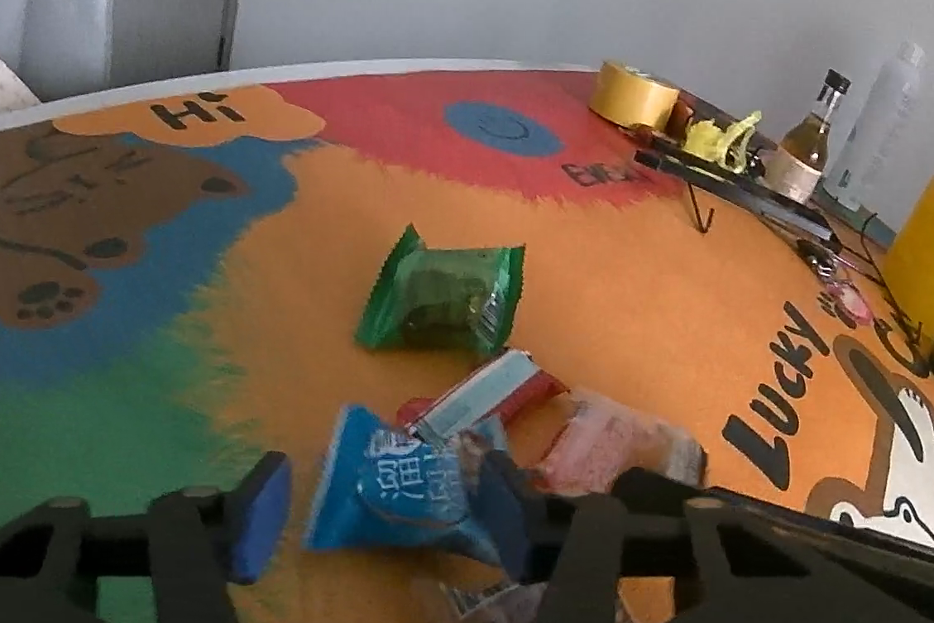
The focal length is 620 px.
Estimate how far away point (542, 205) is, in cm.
35.4
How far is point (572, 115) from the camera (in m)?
0.507
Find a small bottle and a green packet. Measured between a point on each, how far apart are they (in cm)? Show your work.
Small bottle: pixel (816, 137), depth ≈ 45.0 cm
Green packet: pixel (442, 294), depth ≈ 22.4 cm
Gap across the image ≈ 40.7 cm
Depth gap = 45.0 - 22.4 = 22.6 cm
Straight-line distance = √(gap across the image² + depth gap²) = √(40.7² + 22.6²) = 46.6 cm
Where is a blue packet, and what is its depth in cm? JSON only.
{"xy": [406, 494], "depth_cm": 15.6}
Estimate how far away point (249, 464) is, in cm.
18.0
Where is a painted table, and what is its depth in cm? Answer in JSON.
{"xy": [21, 393], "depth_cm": 17.7}
